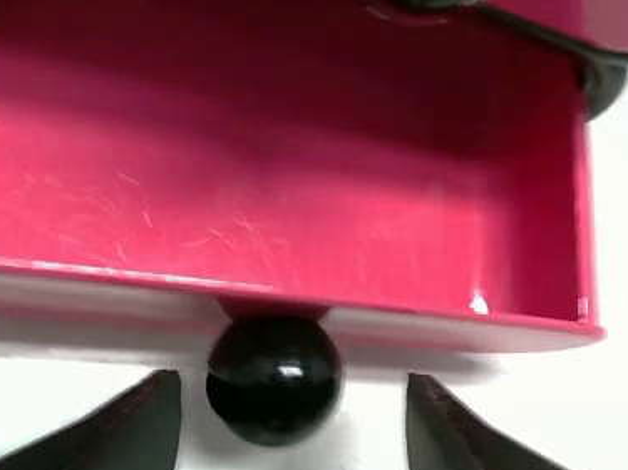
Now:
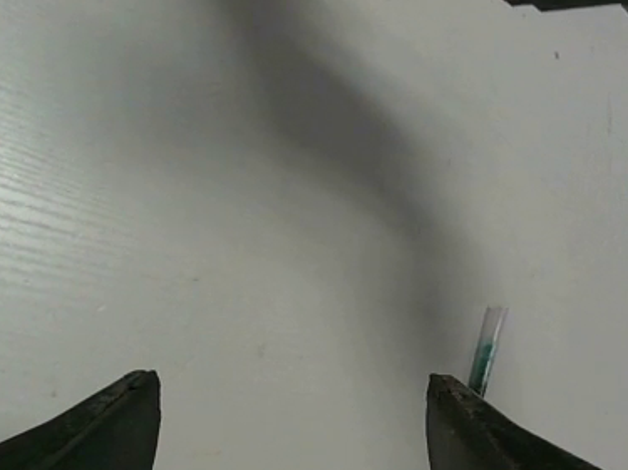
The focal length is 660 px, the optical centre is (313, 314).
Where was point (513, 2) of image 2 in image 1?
out of view
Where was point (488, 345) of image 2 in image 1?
out of view
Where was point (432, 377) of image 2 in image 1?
on the gripper
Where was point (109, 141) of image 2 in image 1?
out of view
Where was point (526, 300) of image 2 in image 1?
out of view
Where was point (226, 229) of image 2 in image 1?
out of view
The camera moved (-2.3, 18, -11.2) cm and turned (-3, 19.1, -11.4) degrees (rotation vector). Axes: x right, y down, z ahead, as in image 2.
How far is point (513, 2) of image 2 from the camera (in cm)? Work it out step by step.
In image 1: out of view, so can't triangulate
Depth by eye ~ 25.3 cm
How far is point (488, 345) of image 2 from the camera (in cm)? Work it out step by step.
In image 1: out of view, so can't triangulate
Depth by eye ~ 44.6 cm
